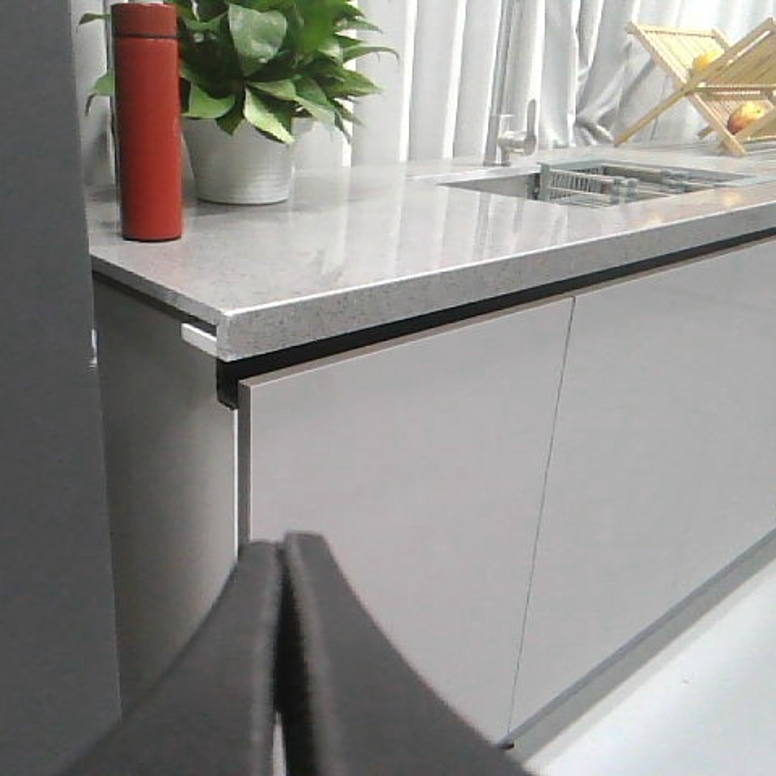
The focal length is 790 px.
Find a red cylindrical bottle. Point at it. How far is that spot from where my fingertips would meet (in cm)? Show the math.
Where the fingertips would meet: pixel (288, 586), depth ≈ 11.7 cm
Red cylindrical bottle: pixel (147, 117), depth ≈ 79.9 cm
Ahead = object depth - fingertip depth = 79.9 - 11.7 = 68.2 cm
Right of the fingertips ≈ -13.8 cm
Down from the fingertips ≈ -28.8 cm
Straight-line distance = √(ahead² + right² + down²) = √(68.2² + (-13.8)² + (-28.8)²) = 75.3 cm
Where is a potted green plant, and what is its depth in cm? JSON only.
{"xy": [254, 81], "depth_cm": 97.1}
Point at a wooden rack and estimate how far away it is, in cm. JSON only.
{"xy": [723, 73], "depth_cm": 190.6}
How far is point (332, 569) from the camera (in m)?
0.101
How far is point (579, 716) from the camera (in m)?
1.307
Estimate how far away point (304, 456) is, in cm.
72.9
